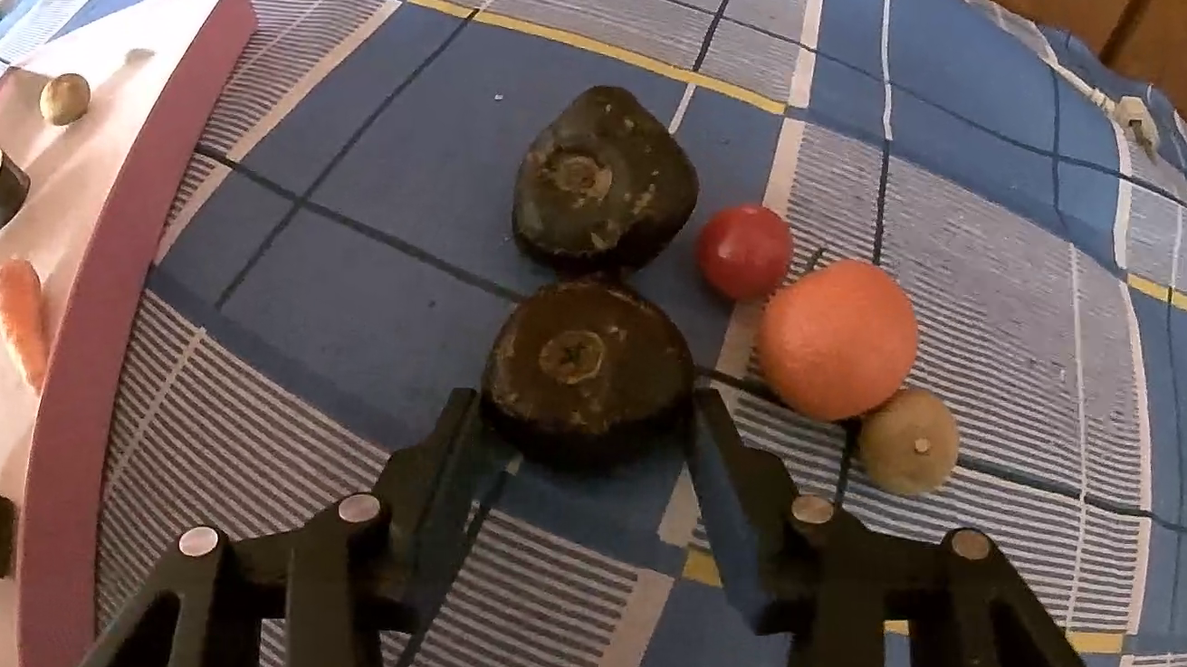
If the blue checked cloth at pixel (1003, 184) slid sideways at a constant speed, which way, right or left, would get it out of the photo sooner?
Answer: right
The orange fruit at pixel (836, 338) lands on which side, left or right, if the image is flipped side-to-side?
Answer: left
